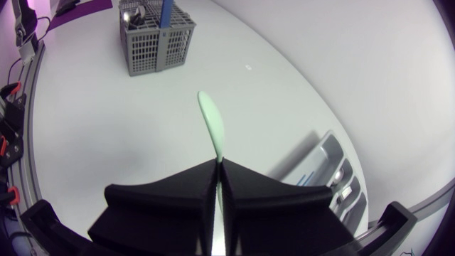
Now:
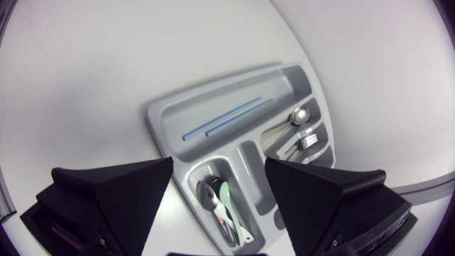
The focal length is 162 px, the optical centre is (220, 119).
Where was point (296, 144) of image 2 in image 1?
[335, 201]
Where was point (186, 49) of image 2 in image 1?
[244, 152]
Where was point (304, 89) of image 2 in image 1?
[337, 154]
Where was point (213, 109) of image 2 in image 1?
hidden
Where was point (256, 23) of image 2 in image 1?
[288, 99]
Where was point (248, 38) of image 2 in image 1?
[286, 119]
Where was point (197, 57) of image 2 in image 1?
[254, 157]
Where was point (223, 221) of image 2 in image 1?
out of view
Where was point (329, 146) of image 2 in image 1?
[362, 193]
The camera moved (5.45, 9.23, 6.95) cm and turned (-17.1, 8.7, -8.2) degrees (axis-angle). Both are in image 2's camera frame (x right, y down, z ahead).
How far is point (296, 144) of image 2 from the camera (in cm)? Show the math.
Match in image 1: (335, 201)
Lens distortion: too large to triangulate
Depth ≈ 34.6 cm
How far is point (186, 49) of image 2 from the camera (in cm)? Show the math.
Match in image 1: (244, 152)
Lens distortion: too large to triangulate
Depth ≈ 25.5 cm
